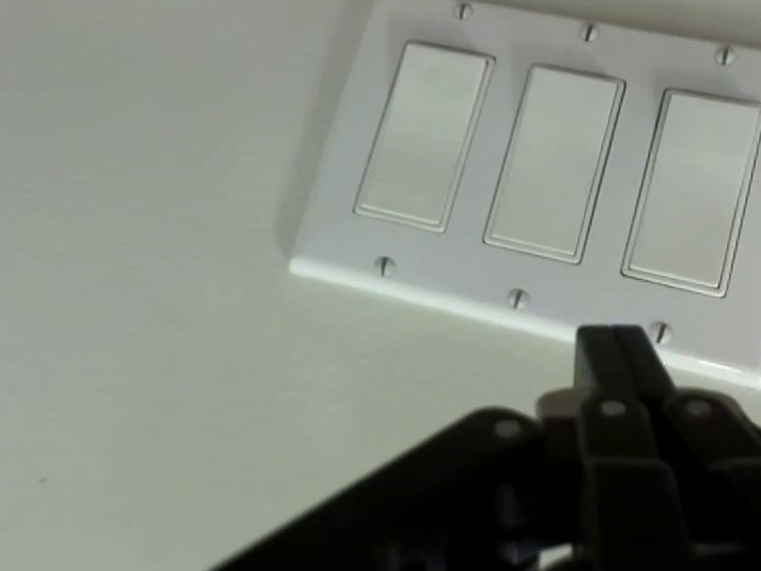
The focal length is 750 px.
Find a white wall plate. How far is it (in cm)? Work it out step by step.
Location: (563, 176)
Endpoints: (529, 330), (588, 24)
Span in pixels = sqrt((588 - 529)^2 + (330 - 24)^2) = 312 px
Real span: about 11.1 cm
Distance from the camera = focal length * real span / span in pixels = 750 * 11.1 / 312 = 26.7 cm
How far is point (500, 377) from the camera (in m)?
0.25
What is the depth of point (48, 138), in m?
0.28
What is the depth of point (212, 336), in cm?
26.0
